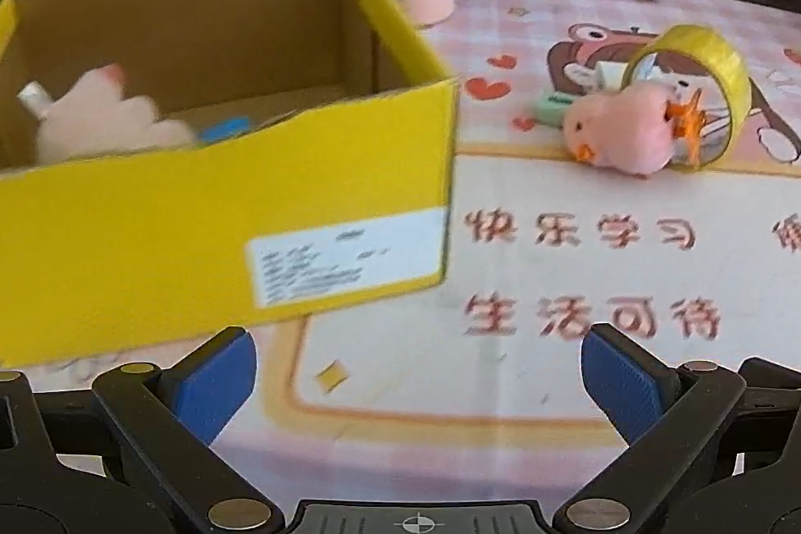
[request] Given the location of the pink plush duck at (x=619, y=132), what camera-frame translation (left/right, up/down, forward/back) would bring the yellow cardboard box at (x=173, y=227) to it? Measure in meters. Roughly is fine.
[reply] 0.21 m right / 0.05 m up / 0.12 m forward
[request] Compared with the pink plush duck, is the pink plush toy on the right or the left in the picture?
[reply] left
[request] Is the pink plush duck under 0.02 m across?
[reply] no
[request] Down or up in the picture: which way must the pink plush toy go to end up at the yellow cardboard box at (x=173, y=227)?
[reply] down
